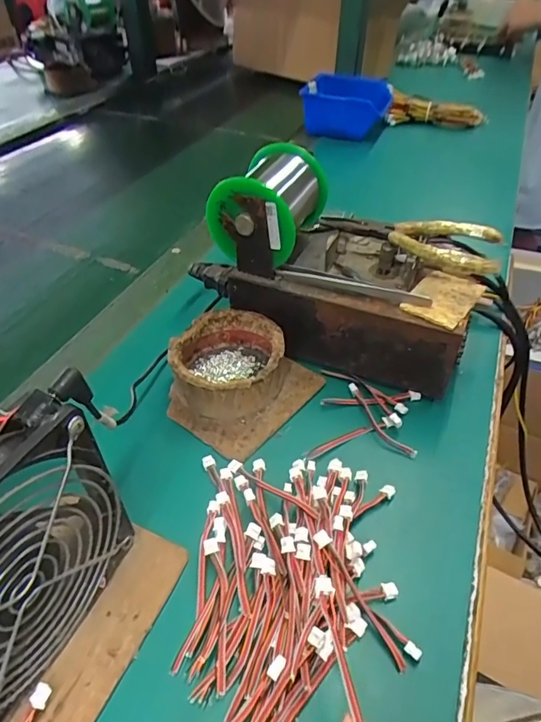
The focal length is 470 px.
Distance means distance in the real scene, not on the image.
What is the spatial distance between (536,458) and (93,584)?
996 mm

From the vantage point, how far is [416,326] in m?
0.323

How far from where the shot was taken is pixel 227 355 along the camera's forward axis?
0.383 meters

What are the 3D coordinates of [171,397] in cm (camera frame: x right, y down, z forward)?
(-7.6, 2.8, 36.3)

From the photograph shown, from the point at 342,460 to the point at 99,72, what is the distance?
1042 millimetres

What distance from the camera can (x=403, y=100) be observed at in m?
0.873

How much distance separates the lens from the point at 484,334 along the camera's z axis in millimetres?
430

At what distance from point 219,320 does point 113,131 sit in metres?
0.687

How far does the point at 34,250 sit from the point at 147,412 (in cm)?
29.8

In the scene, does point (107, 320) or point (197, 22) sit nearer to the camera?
point (107, 320)

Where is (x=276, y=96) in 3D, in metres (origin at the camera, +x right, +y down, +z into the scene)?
(0.013, -0.583, 1.043)

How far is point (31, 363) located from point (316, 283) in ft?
0.826

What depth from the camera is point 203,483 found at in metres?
0.326

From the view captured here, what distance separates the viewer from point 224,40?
1144 millimetres

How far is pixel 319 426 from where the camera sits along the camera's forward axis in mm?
346

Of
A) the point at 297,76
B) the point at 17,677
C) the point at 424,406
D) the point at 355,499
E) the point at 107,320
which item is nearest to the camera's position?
the point at 17,677

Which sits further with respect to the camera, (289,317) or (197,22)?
(197,22)

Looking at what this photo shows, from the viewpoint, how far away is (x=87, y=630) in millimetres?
246

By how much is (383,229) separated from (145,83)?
2.964 feet

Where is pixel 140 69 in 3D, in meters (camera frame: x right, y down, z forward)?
(-0.275, -0.617, 1.003)

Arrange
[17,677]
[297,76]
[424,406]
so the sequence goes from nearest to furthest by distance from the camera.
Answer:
[17,677] → [424,406] → [297,76]

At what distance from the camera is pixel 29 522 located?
0.194 meters
